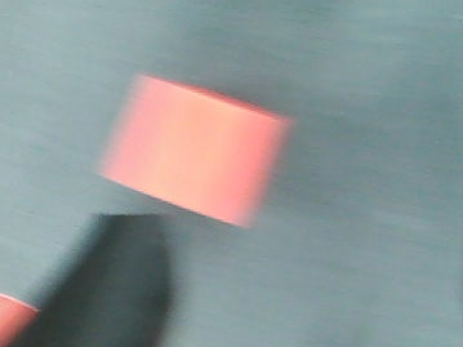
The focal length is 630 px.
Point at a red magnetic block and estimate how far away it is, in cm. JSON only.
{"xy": [195, 147], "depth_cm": 19.4}
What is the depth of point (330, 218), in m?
0.220
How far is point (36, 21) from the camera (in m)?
0.230
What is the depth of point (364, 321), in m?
0.217
